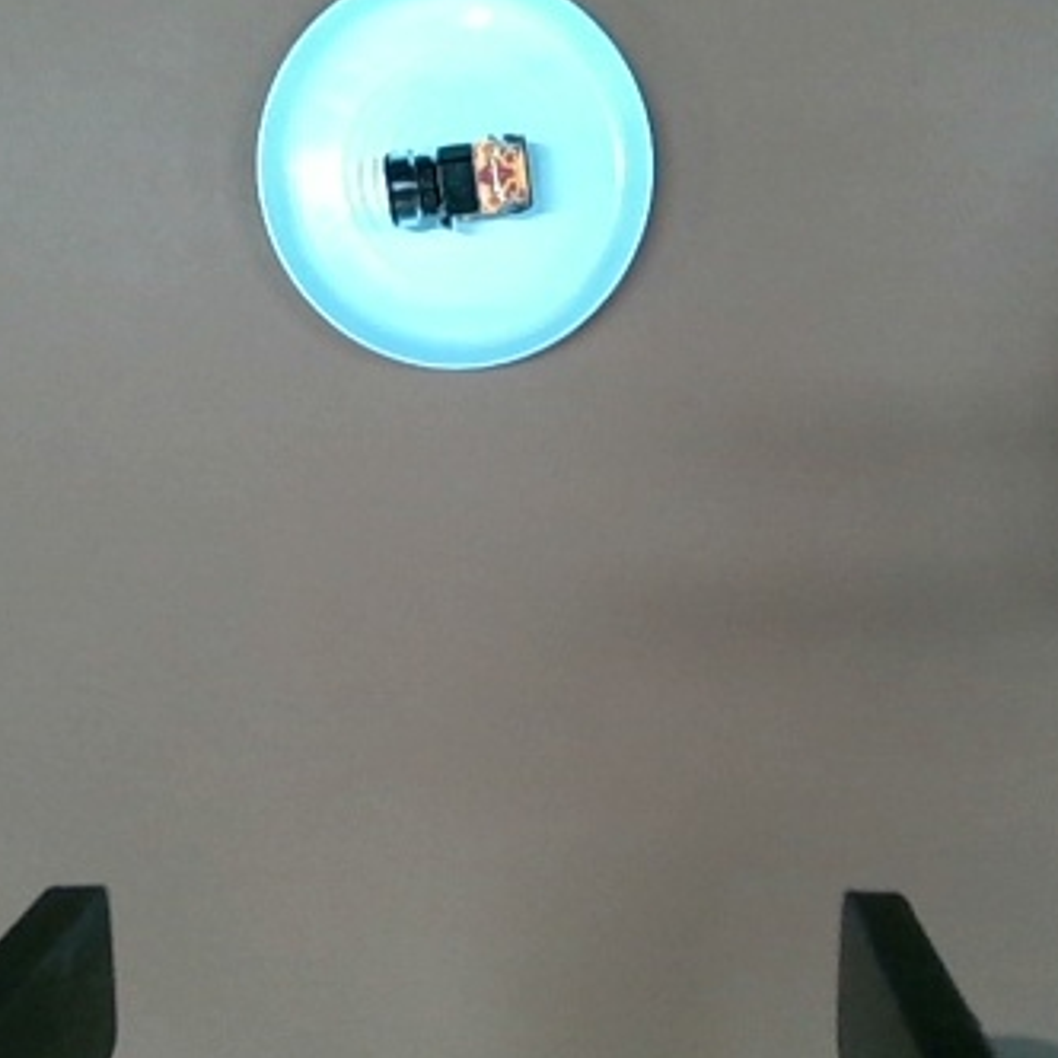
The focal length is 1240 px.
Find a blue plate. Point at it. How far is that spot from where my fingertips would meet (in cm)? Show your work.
Where the fingertips would meet: at (477, 958), depth ≈ 16.4 cm
Blue plate: at (434, 55), depth ≈ 58.2 cm
Ahead = object depth − fingertip depth = 58.2 − 16.4 = 41.8 cm
Right of the fingertips ≈ -4.6 cm
Down from the fingertips ≈ -26.8 cm
Straight-line distance = √(ahead² + right² + down²) = √(41.8² + (-4.6)² + (-26.8)²) = 49.9 cm
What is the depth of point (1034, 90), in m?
0.591
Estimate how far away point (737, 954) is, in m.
0.670
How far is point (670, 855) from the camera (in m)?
0.660
